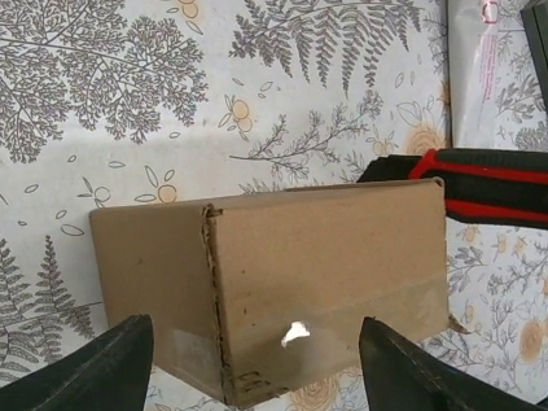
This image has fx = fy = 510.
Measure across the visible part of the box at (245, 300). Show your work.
Actual span ≈ 14.5 cm
Endpoints: (106, 314), (446, 281)
Apparent span = √((446 - 106)² + (314 - 281)²) = 342 px
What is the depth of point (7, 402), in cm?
8.4
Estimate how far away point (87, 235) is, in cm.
22.3
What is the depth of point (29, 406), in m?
0.082
